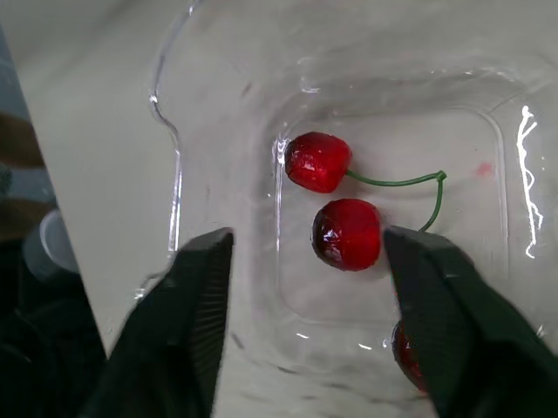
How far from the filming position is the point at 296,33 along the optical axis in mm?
176

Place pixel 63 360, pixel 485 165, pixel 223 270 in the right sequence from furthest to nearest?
pixel 63 360 → pixel 485 165 → pixel 223 270

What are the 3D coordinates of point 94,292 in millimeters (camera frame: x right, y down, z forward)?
(-107, 48, 193)

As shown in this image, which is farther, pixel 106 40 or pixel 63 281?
pixel 63 281

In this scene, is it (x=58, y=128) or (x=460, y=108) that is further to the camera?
(x=58, y=128)

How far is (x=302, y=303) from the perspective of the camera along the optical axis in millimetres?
162

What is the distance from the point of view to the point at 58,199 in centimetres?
20.7

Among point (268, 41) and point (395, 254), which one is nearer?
point (395, 254)

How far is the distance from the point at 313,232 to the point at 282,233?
22mm

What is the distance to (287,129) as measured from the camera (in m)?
0.173

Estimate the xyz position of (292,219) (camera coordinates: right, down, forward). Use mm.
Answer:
(6, 5, 168)

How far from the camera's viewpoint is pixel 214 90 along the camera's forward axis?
18.5 centimetres

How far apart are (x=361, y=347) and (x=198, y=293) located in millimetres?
108

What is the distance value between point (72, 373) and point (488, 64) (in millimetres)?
357

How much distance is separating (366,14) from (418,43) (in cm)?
3.2

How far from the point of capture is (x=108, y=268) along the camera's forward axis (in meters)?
0.192

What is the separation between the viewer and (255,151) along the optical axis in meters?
0.176

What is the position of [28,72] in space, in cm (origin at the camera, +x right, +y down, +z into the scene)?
(-16.9, -9.2, 22.5)

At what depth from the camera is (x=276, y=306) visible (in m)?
0.164

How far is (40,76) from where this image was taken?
0.222 meters

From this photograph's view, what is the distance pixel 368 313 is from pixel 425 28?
0.133 m

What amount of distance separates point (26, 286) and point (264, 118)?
0.280 metres

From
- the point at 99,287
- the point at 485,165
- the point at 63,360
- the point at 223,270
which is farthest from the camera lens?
the point at 63,360
